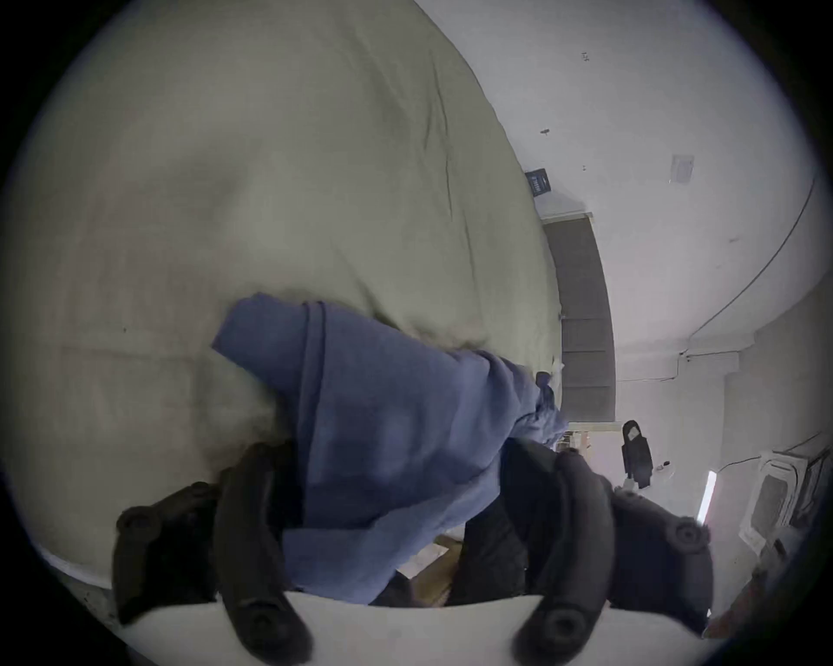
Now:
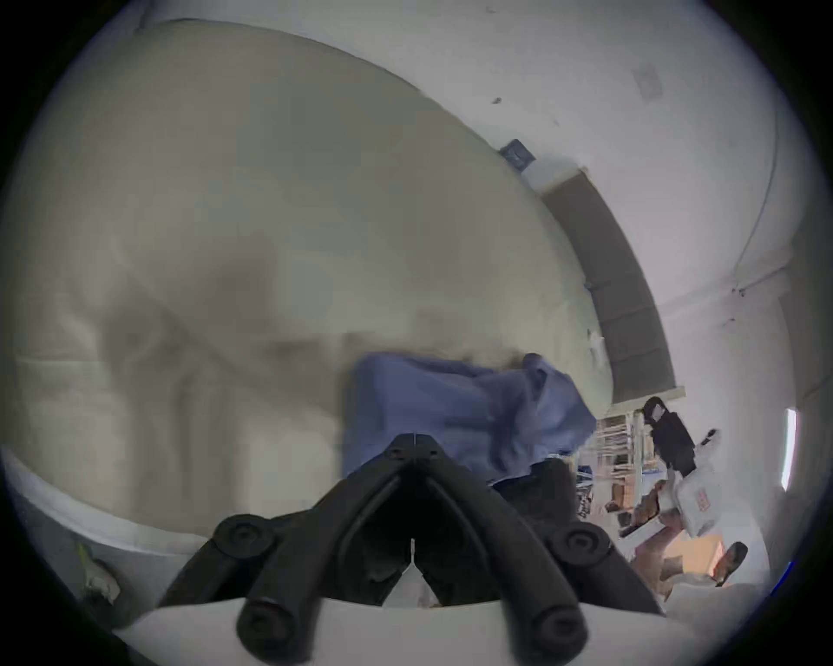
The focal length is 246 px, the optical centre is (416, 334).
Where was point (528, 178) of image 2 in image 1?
[537, 204]
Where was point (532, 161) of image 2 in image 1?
[547, 191]
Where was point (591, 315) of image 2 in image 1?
[557, 344]
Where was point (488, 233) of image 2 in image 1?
[520, 259]
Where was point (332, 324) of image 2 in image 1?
[461, 327]
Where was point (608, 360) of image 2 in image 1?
[560, 385]
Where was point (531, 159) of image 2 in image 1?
[547, 189]
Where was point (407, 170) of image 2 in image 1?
[489, 184]
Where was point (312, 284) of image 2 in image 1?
[453, 285]
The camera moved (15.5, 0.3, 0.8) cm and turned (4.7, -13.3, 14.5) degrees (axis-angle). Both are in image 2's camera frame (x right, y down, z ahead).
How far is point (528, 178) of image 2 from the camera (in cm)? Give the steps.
Same point in image 1: (537, 204)
Lens distortion: too large to triangulate
Depth ~ 110.1 cm
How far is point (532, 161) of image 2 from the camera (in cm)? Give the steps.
Same point in image 1: (547, 191)
Lens distortion: too large to triangulate
Depth ~ 99.4 cm
